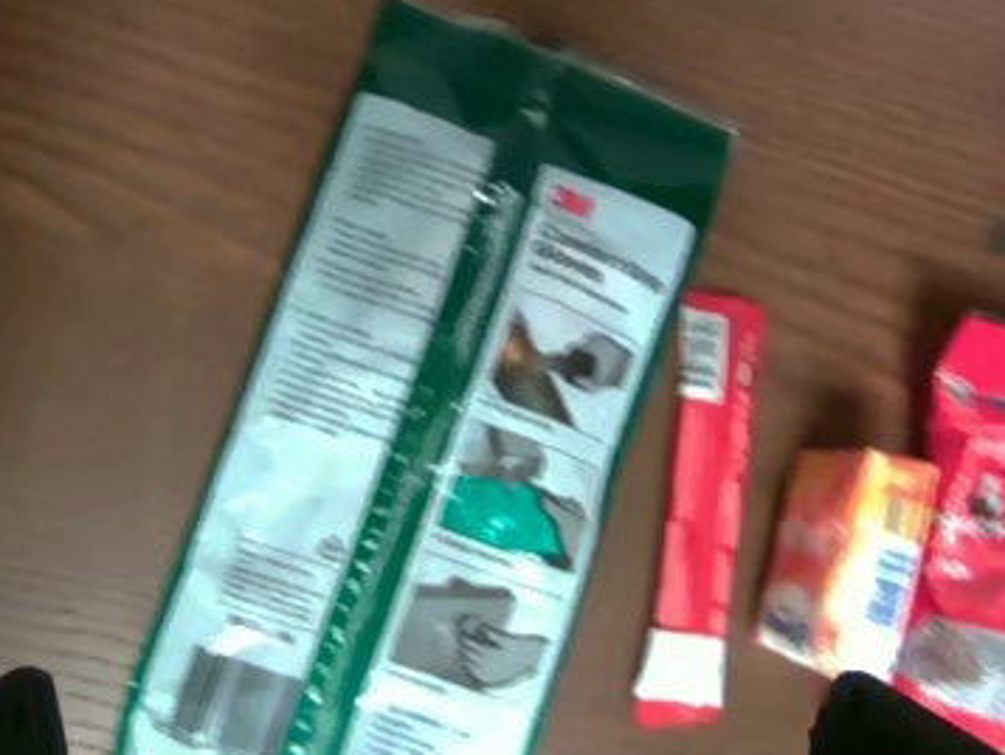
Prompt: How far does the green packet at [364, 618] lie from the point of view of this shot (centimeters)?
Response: 31cm

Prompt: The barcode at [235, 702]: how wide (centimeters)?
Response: 4cm

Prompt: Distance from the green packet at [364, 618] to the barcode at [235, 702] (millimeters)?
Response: 50mm

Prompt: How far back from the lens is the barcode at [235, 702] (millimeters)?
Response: 298mm

